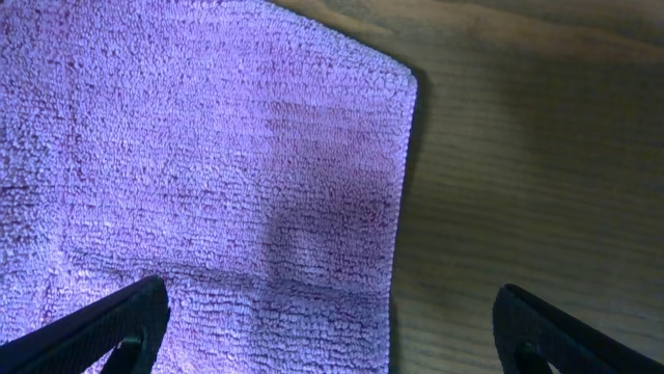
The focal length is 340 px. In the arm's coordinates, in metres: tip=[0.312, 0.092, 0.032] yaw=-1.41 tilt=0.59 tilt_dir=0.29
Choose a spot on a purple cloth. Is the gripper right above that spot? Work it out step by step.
Purple cloth: at (205, 119)
Where the gripper would land: (338, 287)
Offset right in the image ≈ -0.059 m
Offset up in the image ≈ 0.071 m
Image right, in the arm's axes = (cos(yaw), sin(yaw)) = (cos(-1.41), sin(-1.41)) = (0.160, -0.987)
Image up, in the arm's axes = (-sin(yaw), cos(yaw)) = (0.987, 0.160)
Move = offset right × image right + offset up × image up = -0.059 × (0.160, -0.987) + 0.071 × (0.987, 0.160) = (0.061, 0.070) m
Goal = tip + move = (0.312, 0.092) + (0.061, 0.070) = (0.373, 0.162) m
Distance to move = √(0.061² + 0.070²) = 0.093 m
Lined up (within 0.02 m)? 0.093 ≥ 0.02, so no
